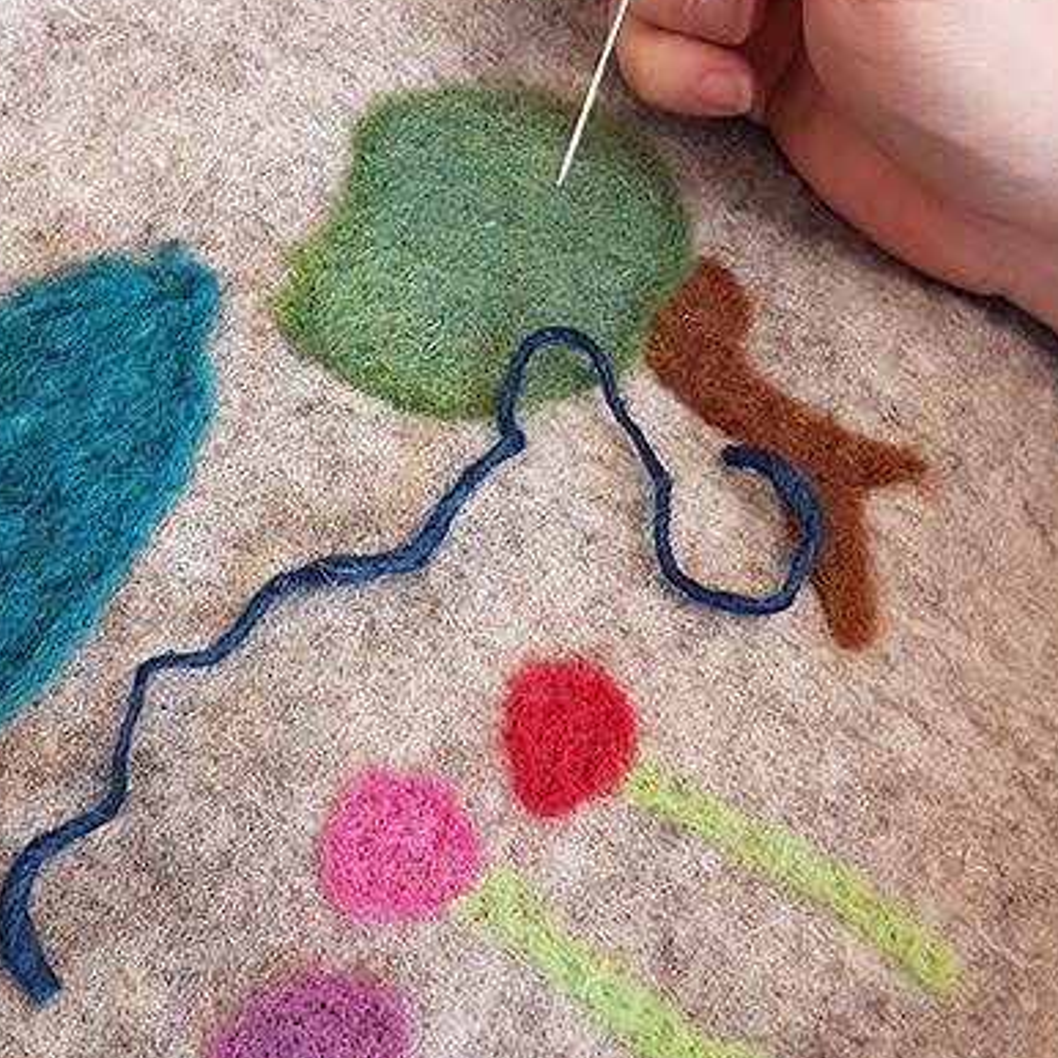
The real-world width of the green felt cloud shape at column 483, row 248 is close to 77 mm.
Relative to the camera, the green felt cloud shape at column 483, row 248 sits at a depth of 420 mm.
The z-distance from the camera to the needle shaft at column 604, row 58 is 417 mm.
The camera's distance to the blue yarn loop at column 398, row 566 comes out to 389 mm.
